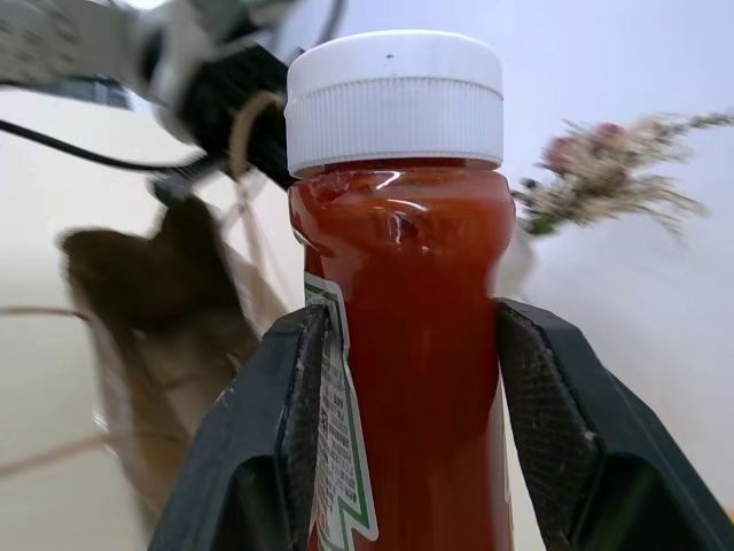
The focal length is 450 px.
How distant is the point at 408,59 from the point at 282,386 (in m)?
0.06

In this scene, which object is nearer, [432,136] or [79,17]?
[432,136]

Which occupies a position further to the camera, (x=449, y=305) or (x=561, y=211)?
(x=561, y=211)

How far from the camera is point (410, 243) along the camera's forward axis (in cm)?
8.1

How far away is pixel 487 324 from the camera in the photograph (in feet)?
0.30

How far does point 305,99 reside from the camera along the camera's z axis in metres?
0.09

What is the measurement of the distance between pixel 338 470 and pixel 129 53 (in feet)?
0.79

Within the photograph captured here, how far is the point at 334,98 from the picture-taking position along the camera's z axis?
0.275 ft

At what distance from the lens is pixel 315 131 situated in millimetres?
88

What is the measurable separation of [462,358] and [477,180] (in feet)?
0.11

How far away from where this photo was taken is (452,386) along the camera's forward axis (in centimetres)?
8.8

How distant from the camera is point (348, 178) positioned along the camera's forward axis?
86 millimetres

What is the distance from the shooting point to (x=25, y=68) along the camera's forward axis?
0.749 feet

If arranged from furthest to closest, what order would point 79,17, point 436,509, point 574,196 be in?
point 574,196 → point 79,17 → point 436,509

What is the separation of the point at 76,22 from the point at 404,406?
0.25 meters

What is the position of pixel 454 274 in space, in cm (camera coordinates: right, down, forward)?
(1.7, 0.0, 8.3)

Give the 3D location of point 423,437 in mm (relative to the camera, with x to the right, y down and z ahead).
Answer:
(12, 32, 89)

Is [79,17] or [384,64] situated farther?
[79,17]

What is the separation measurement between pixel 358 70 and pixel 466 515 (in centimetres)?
9.0

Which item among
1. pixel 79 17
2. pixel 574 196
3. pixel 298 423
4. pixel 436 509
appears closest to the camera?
pixel 298 423

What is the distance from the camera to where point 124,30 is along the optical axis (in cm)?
22.9

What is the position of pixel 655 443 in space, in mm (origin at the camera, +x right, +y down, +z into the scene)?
(39, 22, 59)

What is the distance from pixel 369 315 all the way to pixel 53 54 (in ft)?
0.80
